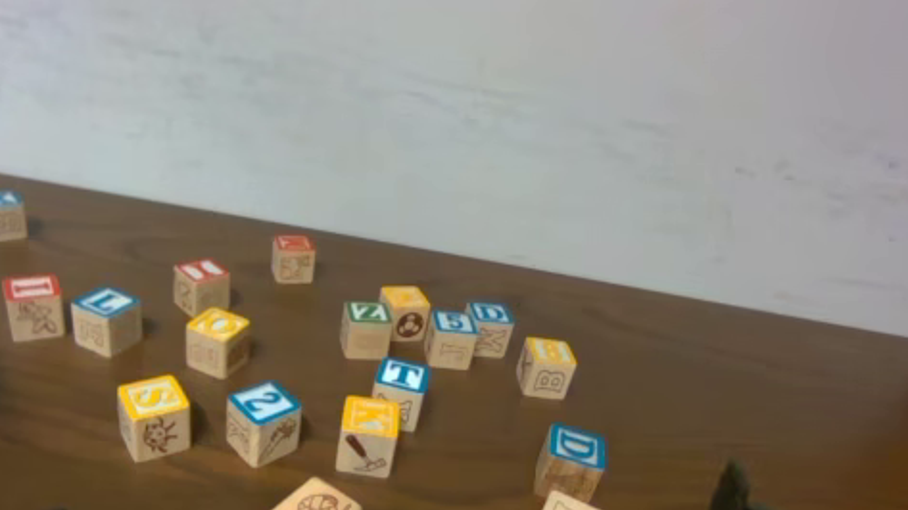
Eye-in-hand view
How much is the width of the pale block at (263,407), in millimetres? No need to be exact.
about 39 mm

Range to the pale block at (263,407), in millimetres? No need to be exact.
about 329 mm

